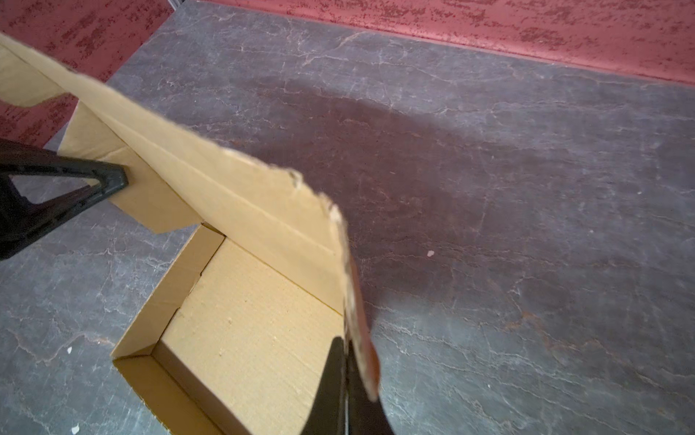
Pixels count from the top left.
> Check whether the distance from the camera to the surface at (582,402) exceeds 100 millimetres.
Yep.
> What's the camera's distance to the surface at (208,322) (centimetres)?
26 centimetres.
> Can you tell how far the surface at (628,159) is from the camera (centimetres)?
26 centimetres.
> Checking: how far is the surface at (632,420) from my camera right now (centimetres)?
19 centimetres.
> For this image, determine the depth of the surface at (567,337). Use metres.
0.22 metres.
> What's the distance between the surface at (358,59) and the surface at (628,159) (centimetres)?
34 centimetres.
